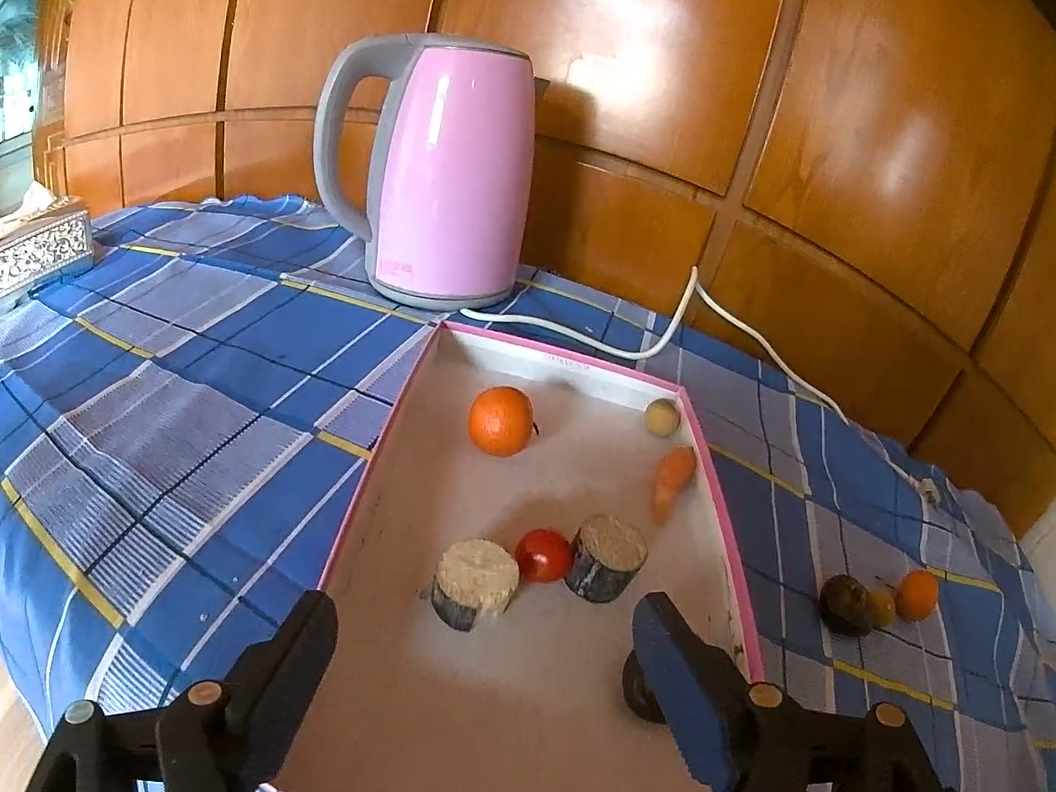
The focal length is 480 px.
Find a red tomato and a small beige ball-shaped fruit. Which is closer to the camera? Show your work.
Red tomato: at (545, 555), depth ≈ 20.3 cm
Small beige ball-shaped fruit: at (661, 415), depth ≈ 31.2 cm
Compare the depths: 20.3 < 31.2
Closer: red tomato
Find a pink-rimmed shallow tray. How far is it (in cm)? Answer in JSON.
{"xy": [497, 736], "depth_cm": 16.2}
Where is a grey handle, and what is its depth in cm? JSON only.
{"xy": [334, 98], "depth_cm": 27.1}
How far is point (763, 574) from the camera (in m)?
0.255
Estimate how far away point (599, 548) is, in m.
0.204
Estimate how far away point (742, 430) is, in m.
0.367
